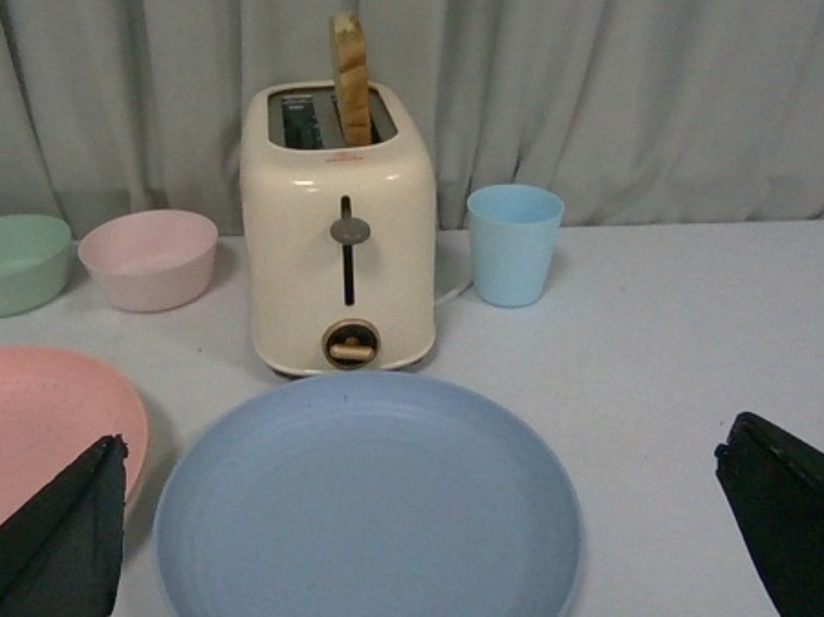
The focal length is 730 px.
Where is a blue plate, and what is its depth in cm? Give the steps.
Pixel: (367, 533)
Edges: (156, 543), (581, 534)
Size in pixels = √((581 − 156)² + (543 − 534)²) = 425 px
Physical size ≈ 22.0 cm
Distance = focal length × physical size / size in pixels = 730 × 22.0 / 425 = 37.8 cm
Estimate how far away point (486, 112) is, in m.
0.644
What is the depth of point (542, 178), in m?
0.679
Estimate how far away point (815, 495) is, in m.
0.082
